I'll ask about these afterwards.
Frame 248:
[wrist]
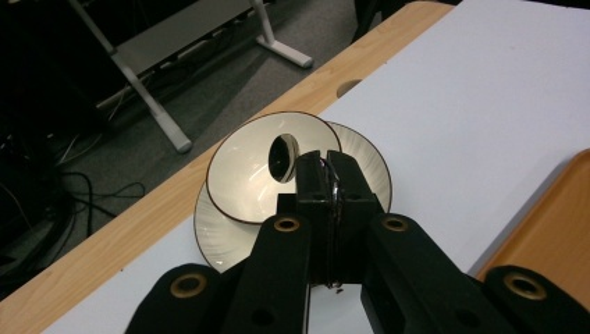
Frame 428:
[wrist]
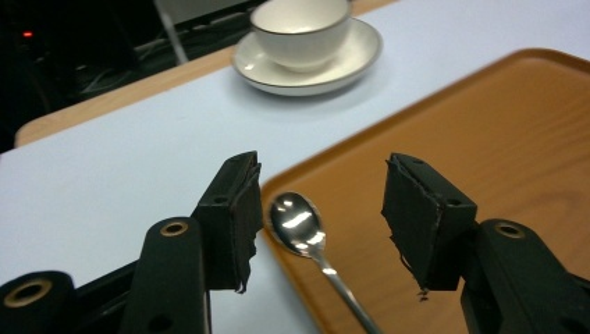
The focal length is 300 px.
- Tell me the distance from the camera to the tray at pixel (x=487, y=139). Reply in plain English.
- 0.27 metres from the camera.
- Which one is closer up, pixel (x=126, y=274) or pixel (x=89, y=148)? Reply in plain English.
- Pixel (x=126, y=274) is closer to the camera.
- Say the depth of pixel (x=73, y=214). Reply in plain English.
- That's 0.28 metres.
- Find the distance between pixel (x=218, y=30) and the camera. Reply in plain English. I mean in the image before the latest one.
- Estimated at 2.09 metres.
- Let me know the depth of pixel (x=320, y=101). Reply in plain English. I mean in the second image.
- Roughly 0.34 metres.
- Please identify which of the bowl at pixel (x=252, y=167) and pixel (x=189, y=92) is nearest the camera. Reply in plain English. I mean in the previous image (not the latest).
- The bowl at pixel (x=252, y=167) is nearer the lens.
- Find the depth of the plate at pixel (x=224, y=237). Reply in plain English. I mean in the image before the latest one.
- It's about 0.28 metres away.
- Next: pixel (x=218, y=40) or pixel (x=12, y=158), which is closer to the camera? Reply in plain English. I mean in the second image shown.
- The closer one is pixel (x=12, y=158).
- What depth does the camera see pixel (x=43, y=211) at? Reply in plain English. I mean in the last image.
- It's roughly 0.28 metres from the lens.
